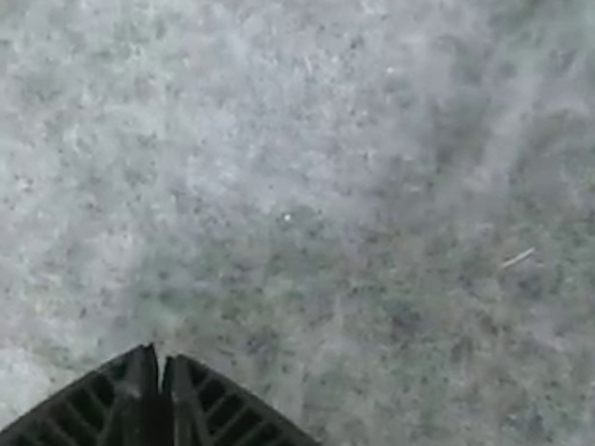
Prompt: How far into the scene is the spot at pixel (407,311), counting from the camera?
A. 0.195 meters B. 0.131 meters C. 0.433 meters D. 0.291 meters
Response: B. 0.131 meters

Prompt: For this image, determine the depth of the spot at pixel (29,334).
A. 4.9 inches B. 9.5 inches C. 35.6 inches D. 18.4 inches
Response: A. 4.9 inches

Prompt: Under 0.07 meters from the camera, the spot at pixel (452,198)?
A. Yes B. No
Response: B. No

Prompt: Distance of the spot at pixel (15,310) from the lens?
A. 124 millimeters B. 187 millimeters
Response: A. 124 millimeters

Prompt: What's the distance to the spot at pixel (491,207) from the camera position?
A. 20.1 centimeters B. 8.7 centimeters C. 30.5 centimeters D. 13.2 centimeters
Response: D. 13.2 centimeters

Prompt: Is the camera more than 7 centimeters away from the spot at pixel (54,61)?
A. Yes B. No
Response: A. Yes

